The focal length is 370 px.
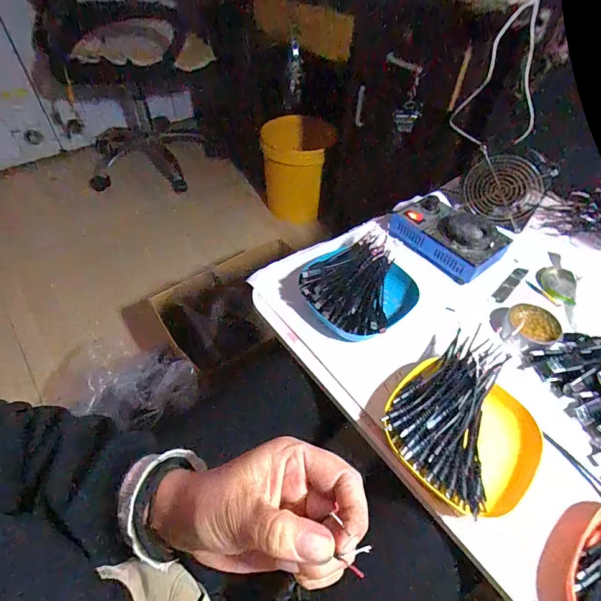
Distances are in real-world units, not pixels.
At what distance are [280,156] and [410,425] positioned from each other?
0.99m

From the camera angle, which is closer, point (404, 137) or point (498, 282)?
point (498, 282)

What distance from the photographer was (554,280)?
553 mm

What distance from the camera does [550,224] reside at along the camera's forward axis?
62.0 cm

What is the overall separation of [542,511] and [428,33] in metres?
0.79

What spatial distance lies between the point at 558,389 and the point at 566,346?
6.0cm

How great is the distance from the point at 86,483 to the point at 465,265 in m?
0.50

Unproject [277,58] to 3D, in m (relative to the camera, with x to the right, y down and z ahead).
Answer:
(-0.053, -0.546, 0.840)

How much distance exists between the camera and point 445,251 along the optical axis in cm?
52.9

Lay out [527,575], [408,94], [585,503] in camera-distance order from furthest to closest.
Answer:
[408,94] → [585,503] → [527,575]

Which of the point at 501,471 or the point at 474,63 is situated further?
the point at 474,63

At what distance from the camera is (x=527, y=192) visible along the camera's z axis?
0.58 metres

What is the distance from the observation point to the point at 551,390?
0.43m

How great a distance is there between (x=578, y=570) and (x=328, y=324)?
1.000 ft

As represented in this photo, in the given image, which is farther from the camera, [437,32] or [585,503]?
[437,32]

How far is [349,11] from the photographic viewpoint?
0.74m

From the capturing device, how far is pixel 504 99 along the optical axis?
681mm

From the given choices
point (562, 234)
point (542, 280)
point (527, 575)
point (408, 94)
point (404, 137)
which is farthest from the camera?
point (404, 137)

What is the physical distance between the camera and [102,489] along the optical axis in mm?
296

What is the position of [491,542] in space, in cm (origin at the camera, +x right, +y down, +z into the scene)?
(16.8, 21.3, 32.9)

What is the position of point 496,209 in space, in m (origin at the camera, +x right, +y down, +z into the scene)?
(0.318, -0.147, 0.605)

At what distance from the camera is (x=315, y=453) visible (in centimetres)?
22.5
